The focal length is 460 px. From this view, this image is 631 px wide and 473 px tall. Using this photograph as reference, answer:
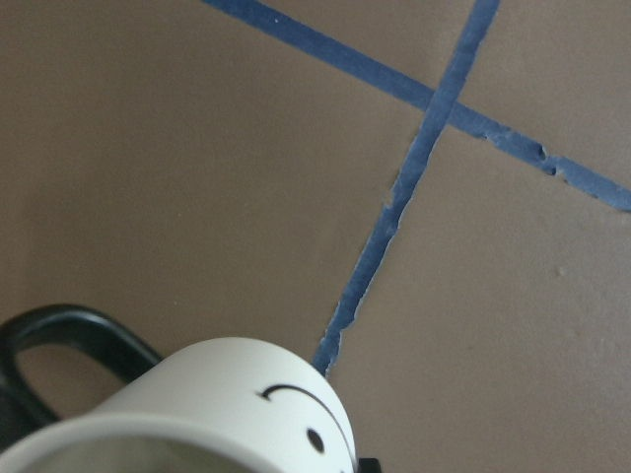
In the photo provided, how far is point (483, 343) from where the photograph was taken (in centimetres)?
20.4

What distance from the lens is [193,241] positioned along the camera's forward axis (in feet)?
0.62

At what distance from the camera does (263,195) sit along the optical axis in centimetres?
18.9

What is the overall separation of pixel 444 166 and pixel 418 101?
1.14 inches

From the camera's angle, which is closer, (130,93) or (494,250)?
(130,93)

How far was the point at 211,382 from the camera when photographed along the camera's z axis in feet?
0.40

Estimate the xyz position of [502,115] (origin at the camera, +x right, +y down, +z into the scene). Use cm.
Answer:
(8.0, -5.2, 19.5)

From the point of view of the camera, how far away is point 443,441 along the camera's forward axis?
0.677ft

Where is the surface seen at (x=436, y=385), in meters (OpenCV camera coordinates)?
(0.054, 0.066, 0.204)

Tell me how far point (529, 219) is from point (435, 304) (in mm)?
56

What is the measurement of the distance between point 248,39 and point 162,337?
126 mm

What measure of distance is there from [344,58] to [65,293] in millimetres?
148

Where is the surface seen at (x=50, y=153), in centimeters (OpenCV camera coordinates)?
(-10.4, -3.4, 17.9)

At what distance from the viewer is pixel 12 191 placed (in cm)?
17.9

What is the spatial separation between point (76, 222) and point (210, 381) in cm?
10.1

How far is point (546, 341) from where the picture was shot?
206mm

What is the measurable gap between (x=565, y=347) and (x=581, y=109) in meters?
0.11

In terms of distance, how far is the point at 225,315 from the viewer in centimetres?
19.2

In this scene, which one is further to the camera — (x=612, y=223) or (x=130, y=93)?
(x=612, y=223)

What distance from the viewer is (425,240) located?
0.20 metres

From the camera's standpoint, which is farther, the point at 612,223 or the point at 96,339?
the point at 612,223
